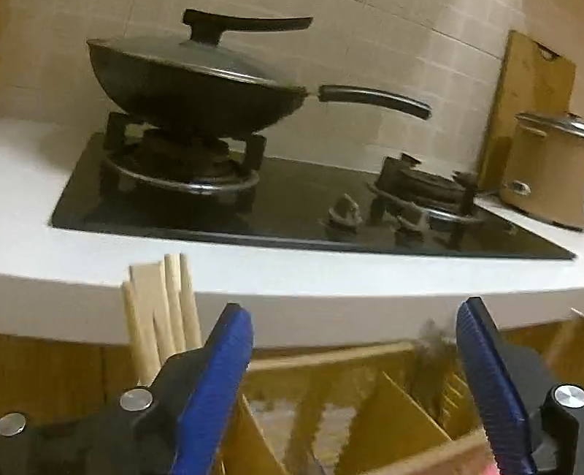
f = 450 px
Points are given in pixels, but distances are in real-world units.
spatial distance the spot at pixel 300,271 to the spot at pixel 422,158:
771 mm.
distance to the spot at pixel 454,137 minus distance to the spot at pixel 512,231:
374 mm.
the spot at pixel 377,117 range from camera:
978 mm.
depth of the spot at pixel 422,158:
1061 mm.
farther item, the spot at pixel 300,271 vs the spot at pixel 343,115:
The spot at pixel 343,115.
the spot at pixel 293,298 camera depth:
348 mm.
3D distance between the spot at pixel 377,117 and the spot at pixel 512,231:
429 mm.
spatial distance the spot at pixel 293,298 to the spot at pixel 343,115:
688 mm.
